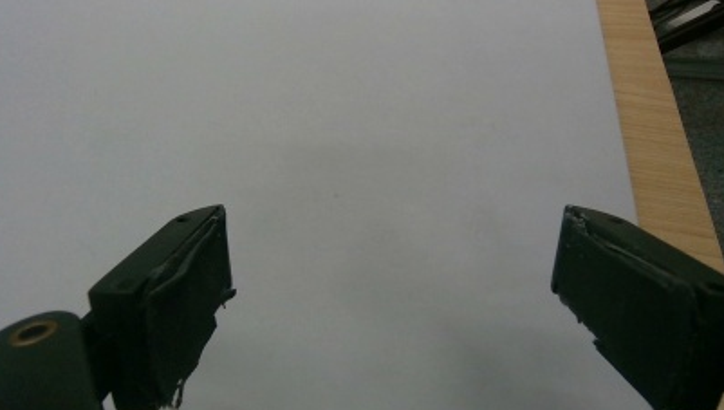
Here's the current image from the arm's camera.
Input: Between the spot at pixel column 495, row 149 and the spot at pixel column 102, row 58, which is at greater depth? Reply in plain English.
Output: Measured from the camera, the farther of the spot at pixel column 495, row 149 and the spot at pixel column 102, row 58 is the spot at pixel column 102, row 58.
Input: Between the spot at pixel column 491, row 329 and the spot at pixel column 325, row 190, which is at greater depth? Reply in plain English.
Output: Measured from the camera, the farther of the spot at pixel column 491, row 329 and the spot at pixel column 325, row 190 is the spot at pixel column 325, row 190.
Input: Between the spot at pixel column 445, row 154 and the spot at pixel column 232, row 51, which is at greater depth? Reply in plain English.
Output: Measured from the camera, the farther of the spot at pixel column 445, row 154 and the spot at pixel column 232, row 51 is the spot at pixel column 232, row 51.
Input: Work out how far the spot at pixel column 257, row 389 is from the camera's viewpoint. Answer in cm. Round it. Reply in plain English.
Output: As far as I can tell, the spot at pixel column 257, row 389 is 13 centimetres from the camera.
